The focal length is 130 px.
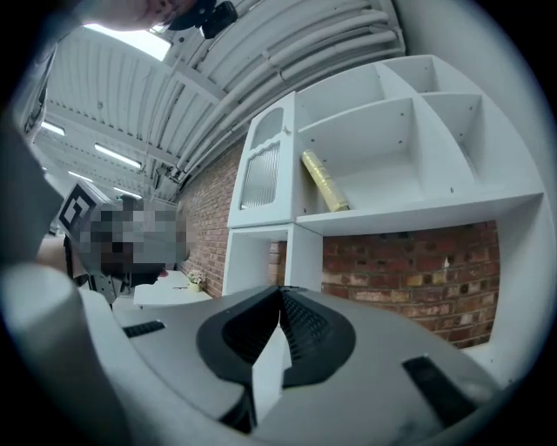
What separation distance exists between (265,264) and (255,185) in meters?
0.377

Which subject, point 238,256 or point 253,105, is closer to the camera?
point 238,256

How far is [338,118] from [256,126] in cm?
43.8

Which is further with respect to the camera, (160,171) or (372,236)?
(160,171)

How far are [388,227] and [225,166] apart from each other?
1.681 meters

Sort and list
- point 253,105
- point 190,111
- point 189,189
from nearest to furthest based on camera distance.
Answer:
point 253,105, point 190,111, point 189,189

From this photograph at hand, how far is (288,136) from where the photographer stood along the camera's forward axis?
40.6 centimetres

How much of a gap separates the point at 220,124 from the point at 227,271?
164.2cm

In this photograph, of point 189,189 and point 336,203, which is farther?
point 189,189

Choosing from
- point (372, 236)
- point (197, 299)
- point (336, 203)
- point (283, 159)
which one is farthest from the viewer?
point (197, 299)

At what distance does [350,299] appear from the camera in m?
0.451

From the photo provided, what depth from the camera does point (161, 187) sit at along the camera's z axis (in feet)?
10.207

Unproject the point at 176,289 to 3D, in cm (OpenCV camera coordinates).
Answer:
(-95.8, 63.5, 95.6)

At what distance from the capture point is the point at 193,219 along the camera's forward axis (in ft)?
5.814

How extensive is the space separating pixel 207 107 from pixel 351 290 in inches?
94.81

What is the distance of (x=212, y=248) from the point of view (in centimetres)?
119.0

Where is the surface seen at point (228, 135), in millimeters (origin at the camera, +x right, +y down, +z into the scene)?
(-638, -1081, 1420)

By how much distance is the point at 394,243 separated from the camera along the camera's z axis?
40.4cm

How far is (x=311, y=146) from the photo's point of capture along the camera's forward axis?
1.511ft

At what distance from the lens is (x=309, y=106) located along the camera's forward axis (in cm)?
53.7

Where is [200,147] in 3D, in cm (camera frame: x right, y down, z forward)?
(-115.7, -108.7, 161.7)

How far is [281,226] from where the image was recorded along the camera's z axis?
350 millimetres

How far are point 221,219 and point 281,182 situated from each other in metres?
1.009
